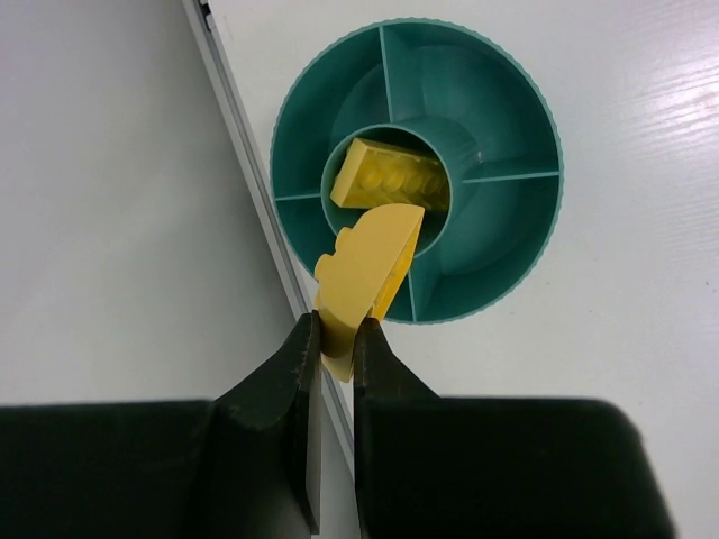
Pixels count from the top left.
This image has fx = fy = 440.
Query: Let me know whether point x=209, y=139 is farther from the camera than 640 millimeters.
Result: No
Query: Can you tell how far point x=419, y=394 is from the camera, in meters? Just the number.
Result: 0.08
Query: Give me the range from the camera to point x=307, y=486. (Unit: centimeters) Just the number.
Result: 7
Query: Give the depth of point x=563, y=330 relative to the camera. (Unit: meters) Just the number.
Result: 0.30
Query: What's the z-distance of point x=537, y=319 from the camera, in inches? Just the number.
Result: 12
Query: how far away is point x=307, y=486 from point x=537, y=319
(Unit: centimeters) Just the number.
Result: 27
